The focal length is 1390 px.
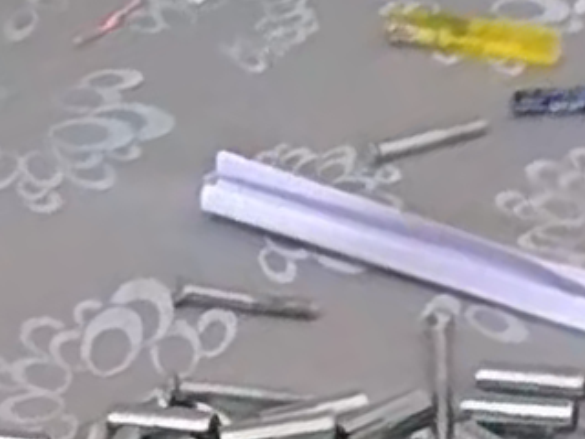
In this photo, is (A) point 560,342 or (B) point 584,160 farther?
(B) point 584,160

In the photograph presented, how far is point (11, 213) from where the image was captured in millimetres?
560

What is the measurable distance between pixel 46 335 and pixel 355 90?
181mm

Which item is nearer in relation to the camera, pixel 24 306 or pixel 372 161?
pixel 24 306

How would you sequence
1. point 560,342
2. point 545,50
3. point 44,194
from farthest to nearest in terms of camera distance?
point 545,50
point 44,194
point 560,342

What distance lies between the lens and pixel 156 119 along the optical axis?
0.59 meters

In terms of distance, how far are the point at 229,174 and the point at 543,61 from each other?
0.16 metres

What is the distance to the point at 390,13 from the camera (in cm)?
63.6

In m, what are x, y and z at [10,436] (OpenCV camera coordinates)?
(-0.097, 0.075, 0.472)

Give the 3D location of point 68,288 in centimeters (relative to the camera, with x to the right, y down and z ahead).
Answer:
(-8.5, 2.6, 52.5)

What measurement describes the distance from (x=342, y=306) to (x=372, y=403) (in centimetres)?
5.3

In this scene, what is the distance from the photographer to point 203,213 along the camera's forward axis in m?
0.55

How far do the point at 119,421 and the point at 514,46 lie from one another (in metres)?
0.27

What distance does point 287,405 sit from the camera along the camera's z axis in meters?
0.48

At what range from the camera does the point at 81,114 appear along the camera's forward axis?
1.953 feet

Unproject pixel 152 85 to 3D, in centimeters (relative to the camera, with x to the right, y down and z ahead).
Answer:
(-6.2, -5.9, 61.1)

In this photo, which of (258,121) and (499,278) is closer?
(499,278)

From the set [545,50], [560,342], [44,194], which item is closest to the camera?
[560,342]

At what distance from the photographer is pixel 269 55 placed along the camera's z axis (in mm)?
628

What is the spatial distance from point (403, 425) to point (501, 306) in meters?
0.07

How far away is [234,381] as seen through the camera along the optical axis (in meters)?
0.50

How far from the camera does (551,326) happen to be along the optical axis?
0.52 meters
